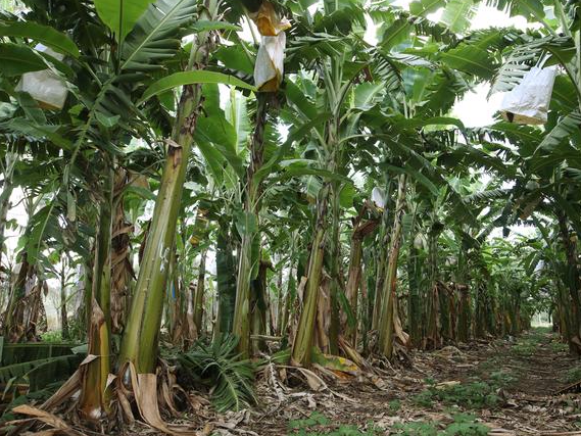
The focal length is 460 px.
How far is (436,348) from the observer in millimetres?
8778

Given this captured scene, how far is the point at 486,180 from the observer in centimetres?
1563

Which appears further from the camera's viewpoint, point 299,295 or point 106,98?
point 299,295

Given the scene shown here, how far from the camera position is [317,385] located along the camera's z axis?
4.08 metres

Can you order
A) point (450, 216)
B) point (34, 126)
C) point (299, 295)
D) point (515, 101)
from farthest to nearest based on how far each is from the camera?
point (450, 216)
point (299, 295)
point (515, 101)
point (34, 126)

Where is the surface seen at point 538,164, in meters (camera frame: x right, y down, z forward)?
(2.67, -0.57, 5.01)

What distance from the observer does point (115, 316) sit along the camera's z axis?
2987 mm

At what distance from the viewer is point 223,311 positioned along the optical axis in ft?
14.8

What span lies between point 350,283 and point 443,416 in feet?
8.96

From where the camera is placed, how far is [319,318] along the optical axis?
470cm

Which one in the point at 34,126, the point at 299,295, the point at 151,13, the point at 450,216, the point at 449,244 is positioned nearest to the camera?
the point at 34,126

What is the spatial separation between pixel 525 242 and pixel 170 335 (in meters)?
9.51

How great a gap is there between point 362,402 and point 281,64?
276cm

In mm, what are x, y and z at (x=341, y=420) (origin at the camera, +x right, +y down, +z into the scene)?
(349, 1384, 3139)

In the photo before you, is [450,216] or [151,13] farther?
[450,216]

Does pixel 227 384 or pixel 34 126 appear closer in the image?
pixel 34 126

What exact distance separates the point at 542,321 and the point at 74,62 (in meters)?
57.3

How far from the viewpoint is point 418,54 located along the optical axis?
194 inches

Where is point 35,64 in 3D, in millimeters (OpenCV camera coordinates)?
(-1563, -938, 2772)

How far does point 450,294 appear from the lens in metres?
9.95

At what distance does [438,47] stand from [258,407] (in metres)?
4.98

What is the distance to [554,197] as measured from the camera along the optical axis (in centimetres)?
583

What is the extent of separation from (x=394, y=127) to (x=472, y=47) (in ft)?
3.42
